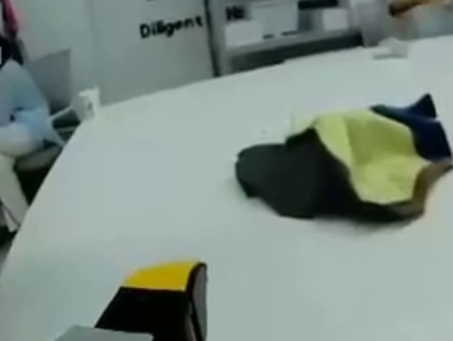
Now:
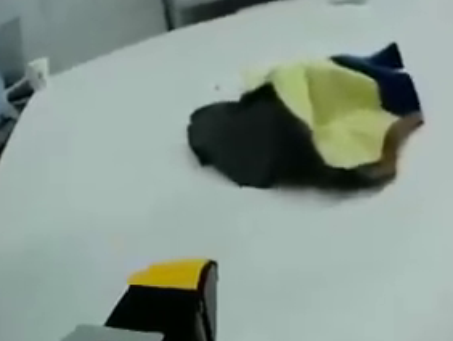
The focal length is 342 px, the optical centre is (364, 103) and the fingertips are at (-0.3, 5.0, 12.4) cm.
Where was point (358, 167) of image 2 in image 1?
[391, 204]
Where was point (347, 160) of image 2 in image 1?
[382, 197]
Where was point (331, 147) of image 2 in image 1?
[367, 185]
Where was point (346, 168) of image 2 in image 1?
[380, 204]
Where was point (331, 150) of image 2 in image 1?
[367, 188]
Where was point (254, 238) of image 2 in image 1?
[292, 261]
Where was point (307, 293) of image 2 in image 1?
[337, 309]
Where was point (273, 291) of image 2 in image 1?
[305, 306]
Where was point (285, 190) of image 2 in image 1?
[324, 221]
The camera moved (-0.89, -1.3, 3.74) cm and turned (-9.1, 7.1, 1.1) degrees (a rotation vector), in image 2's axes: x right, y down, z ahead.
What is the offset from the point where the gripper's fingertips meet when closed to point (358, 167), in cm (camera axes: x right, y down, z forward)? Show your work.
Match in image 1: (391, 204)
Lens distortion: too large to triangulate
Depth by eye ≈ 34.8 cm
Right of the camera = (x - centre x) · depth / focal length = (358 - 364) · 34.8 / 342 = -0.6 cm
Down from the camera = (y - centre y) · depth / focal length = (167 - 103) · 34.8 / 342 = 6.5 cm
From the fingertips = (right, down, depth) - fingertips = (-0.6, 6.5, 34.8) - (-0.3, 5.0, 12.4) = (-0.3, 1.5, 22.4) cm
Between the fingers? no
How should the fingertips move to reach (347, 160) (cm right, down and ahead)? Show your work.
Match in image 1: (382, 197)
Lens distortion: too large to triangulate
Depth by eye ≈ 36.2 cm
Right of the camera = (x - centre x) · depth / focal length = (347 - 364) · 36.2 / 342 = -1.8 cm
Down from the camera = (y - centre y) · depth / focal length = (160 - 103) · 36.2 / 342 = 6.0 cm
From the fingertips = (right, down, depth) - fingertips = (-1.8, 6.0, 36.2) - (-0.3, 5.0, 12.4) = (-1.5, 1.0, 23.8) cm
Between the fingers? no
